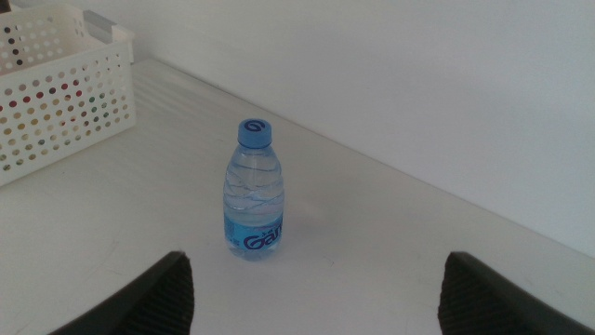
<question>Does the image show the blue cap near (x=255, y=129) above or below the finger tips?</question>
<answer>above</answer>
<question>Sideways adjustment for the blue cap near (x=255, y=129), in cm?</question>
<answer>left 4.7</answer>
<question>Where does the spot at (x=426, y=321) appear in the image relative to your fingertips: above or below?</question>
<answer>below</answer>
